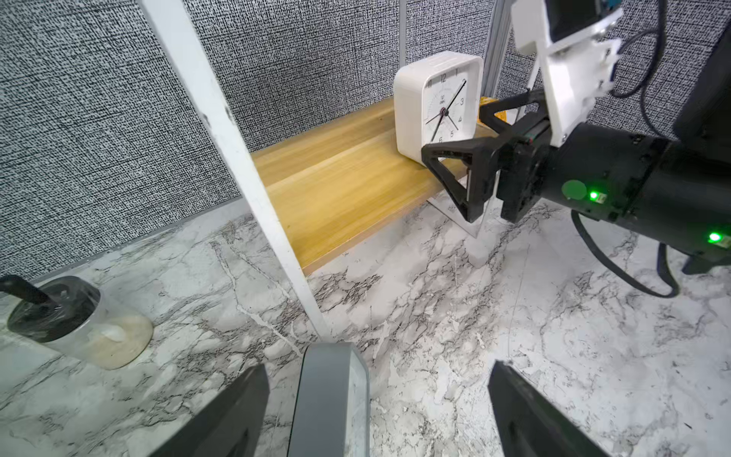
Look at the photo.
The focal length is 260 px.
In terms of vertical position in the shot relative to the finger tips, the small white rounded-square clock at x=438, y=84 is further up.
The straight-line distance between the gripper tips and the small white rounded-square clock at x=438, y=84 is 9.1 inches.
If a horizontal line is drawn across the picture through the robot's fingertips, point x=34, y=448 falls below it.
